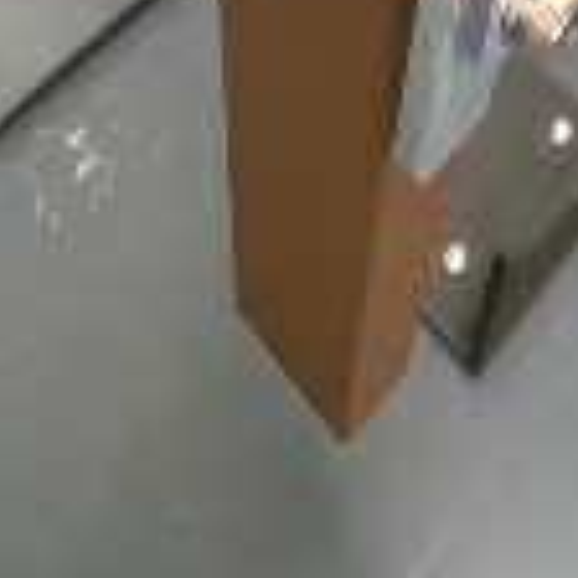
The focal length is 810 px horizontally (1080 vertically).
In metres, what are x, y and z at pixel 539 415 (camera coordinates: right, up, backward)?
(0.103, -0.039, -0.342)

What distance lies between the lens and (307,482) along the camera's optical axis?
1.095 feet

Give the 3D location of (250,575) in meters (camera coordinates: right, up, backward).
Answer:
(-0.015, -0.082, -0.321)

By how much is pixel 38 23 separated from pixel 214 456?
0.614ft

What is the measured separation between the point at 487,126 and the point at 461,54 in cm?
28.1

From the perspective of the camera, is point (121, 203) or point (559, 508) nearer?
point (559, 508)

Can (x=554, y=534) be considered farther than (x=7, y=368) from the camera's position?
No

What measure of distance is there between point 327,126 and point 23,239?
260 millimetres

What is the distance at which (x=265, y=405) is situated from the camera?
34.6 cm

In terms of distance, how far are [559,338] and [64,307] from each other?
0.716 ft

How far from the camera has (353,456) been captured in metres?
0.337

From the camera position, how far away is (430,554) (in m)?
0.322

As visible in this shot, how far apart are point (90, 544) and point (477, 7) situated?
264 mm

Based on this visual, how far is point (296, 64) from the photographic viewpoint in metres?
0.152

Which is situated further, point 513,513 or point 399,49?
point 513,513

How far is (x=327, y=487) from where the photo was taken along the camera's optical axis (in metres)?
0.333

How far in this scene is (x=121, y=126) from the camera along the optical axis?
1.314 feet

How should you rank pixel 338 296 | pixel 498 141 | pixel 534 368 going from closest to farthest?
pixel 338 296 → pixel 534 368 → pixel 498 141

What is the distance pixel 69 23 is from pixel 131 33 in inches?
1.36

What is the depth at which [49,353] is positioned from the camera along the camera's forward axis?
35.5cm

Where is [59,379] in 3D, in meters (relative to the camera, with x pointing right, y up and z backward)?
(-0.099, -0.029, -0.351)

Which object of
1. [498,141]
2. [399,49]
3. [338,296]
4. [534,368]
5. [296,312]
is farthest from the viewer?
[498,141]

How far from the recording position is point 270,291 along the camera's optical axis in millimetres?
217
